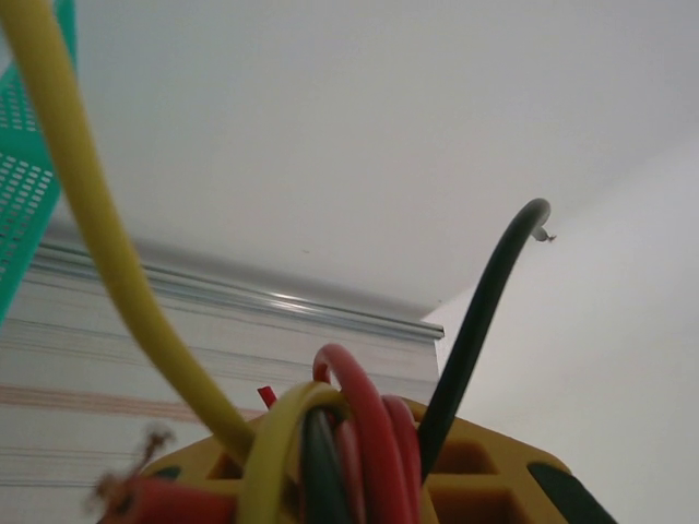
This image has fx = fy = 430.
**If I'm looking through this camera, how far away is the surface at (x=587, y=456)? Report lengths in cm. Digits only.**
121.5

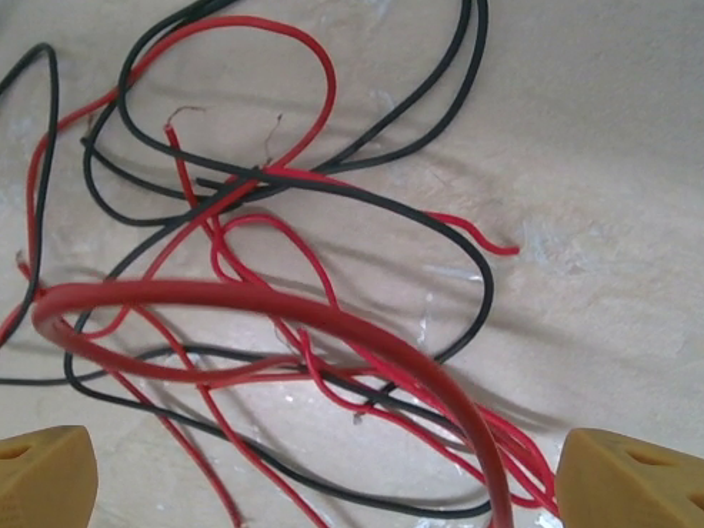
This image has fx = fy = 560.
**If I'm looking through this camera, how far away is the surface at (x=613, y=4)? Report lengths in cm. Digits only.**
17.8

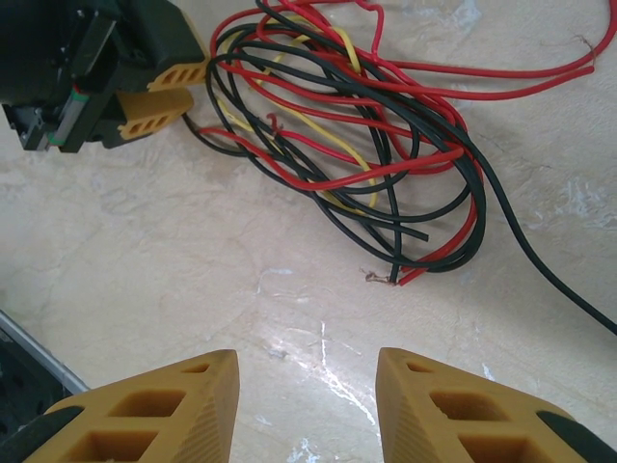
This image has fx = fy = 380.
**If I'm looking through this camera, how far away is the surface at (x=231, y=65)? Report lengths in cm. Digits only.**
22.4

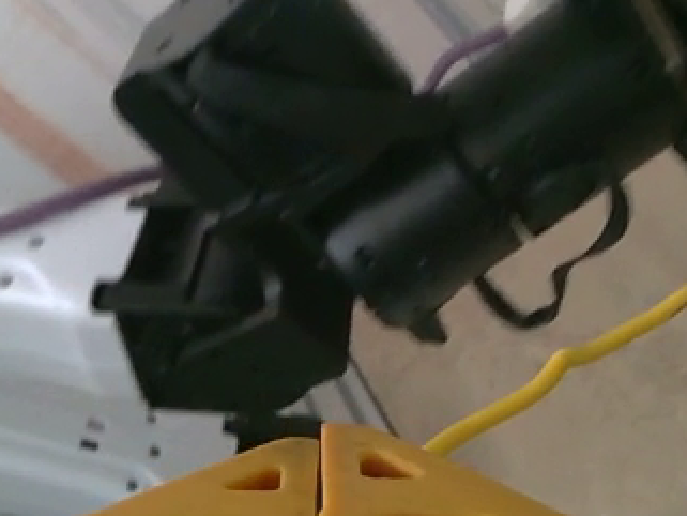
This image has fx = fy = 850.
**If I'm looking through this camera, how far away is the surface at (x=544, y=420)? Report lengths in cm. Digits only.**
50.4

